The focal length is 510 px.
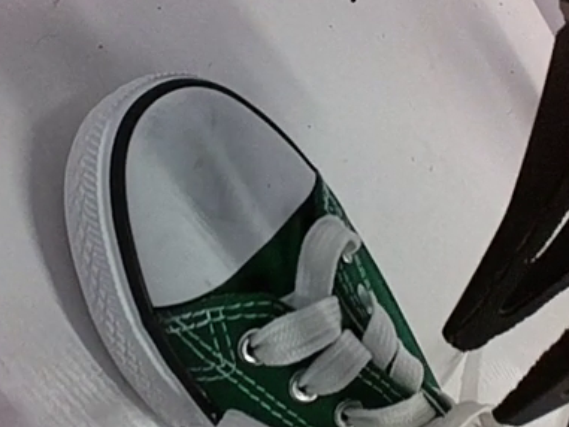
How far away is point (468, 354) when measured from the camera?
24.7 cm

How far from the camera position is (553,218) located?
0.10 m

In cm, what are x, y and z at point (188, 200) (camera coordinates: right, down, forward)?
(-2.3, -0.3, 12.2)

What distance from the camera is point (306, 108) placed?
0.711 feet

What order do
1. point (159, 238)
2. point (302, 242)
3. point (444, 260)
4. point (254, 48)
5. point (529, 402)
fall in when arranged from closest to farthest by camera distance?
point (529, 402)
point (159, 238)
point (302, 242)
point (254, 48)
point (444, 260)

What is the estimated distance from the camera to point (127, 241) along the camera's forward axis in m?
0.12

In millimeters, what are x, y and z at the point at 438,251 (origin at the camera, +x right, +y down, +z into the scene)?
(78, 19, 250)

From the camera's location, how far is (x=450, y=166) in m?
0.28

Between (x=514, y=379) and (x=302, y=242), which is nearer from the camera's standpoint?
(x=302, y=242)

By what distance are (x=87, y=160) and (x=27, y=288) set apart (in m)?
0.04

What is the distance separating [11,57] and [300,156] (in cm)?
10.0

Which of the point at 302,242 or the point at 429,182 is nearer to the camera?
the point at 302,242

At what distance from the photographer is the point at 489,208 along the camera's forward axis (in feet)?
0.96

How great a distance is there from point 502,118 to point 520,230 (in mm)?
272

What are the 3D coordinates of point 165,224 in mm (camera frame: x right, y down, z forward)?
(-28, 3, 118)

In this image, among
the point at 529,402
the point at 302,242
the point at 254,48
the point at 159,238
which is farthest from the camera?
the point at 254,48

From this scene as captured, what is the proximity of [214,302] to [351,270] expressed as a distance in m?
0.05

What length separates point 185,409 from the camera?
0.13 meters

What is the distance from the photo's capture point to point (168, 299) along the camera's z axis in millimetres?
118

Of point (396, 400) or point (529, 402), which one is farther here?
point (396, 400)

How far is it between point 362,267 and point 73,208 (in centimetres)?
9.2

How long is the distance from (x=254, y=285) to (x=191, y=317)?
1.8 centimetres

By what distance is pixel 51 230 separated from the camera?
13.9 centimetres
